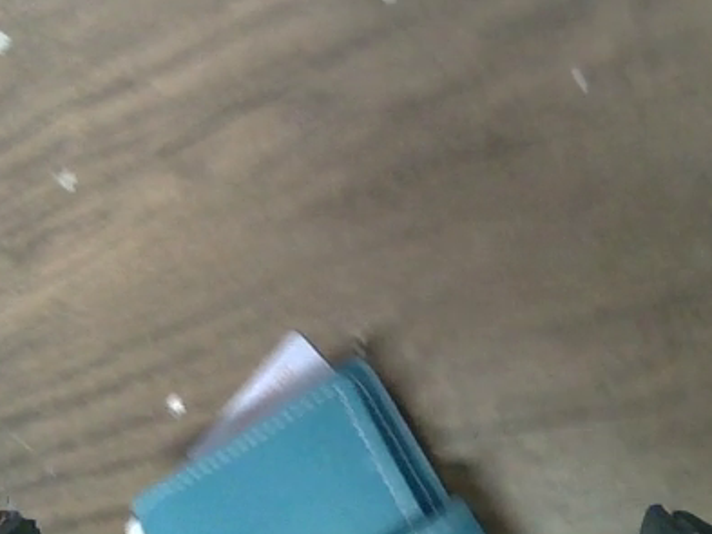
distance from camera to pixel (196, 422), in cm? 20.1 centimeters.
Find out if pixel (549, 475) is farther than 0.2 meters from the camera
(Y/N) N.
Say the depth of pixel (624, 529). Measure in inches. 6.0 inches.
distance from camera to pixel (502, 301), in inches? 6.6 inches.
